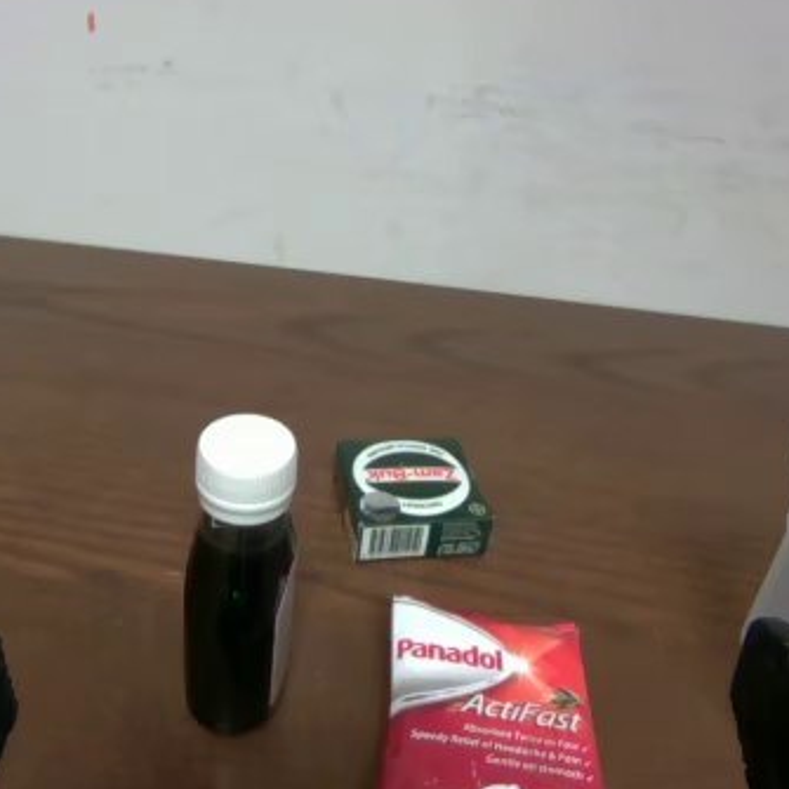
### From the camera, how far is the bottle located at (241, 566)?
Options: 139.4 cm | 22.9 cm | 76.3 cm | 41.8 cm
22.9 cm

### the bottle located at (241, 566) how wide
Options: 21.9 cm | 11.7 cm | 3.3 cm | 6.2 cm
3.3 cm

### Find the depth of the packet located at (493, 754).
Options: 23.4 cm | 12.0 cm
23.4 cm

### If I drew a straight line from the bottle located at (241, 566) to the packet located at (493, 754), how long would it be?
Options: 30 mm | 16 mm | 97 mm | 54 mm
97 mm

